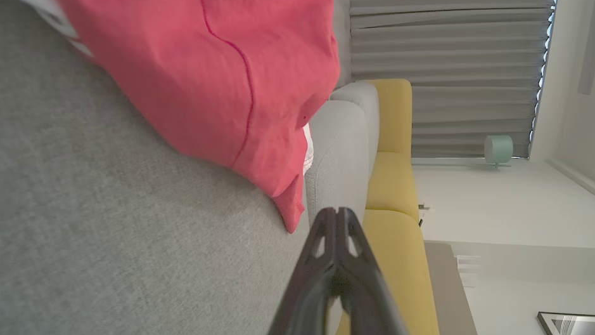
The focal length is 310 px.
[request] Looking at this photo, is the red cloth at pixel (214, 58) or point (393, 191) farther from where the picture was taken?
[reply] point (393, 191)
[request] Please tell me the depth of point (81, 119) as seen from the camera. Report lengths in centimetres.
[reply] 12.2
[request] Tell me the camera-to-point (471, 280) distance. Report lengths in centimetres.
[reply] 186.7
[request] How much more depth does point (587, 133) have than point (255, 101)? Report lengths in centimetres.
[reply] 254.0
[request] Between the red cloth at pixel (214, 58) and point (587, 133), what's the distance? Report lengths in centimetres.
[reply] 383.4
